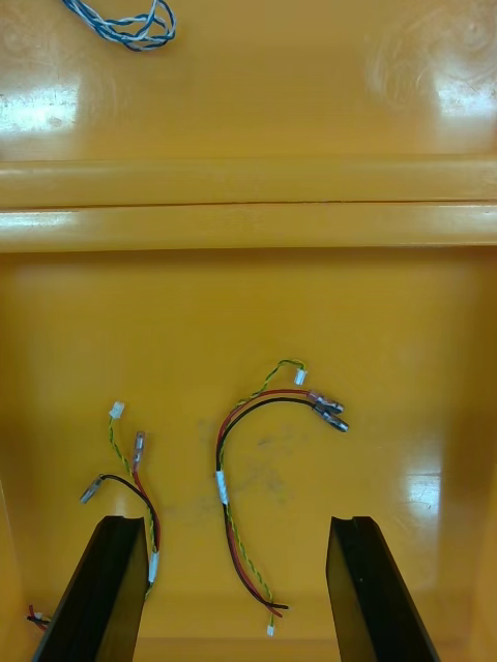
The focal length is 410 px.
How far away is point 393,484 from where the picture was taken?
246mm

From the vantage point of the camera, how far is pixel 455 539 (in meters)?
0.26

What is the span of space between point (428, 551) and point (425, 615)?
0.177ft

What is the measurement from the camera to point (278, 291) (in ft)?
0.70

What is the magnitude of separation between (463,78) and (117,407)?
0.24 m

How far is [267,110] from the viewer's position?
0.627 ft

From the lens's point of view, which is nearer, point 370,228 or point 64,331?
point 370,228

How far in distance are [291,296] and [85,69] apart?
0.14 metres

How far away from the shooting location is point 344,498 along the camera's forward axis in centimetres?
24.9

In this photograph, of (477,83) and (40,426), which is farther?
(40,426)

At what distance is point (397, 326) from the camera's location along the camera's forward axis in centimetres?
21.9

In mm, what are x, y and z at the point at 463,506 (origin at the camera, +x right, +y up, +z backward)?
(138, -109, -250)

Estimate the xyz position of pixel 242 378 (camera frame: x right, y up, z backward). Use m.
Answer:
(0.002, -0.026, -0.228)

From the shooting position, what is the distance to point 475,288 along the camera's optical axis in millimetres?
213

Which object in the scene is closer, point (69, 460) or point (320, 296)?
point (320, 296)

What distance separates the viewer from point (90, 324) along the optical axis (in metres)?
0.22

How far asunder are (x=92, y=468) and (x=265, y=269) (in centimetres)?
15.6

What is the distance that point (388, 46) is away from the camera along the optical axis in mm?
183

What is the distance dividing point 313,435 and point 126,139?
0.611 ft

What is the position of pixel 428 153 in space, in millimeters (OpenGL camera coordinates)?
(91, 86, -196)

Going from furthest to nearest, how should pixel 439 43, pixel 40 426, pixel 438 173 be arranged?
pixel 40 426 > pixel 439 43 > pixel 438 173

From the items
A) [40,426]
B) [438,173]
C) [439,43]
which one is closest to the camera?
[438,173]
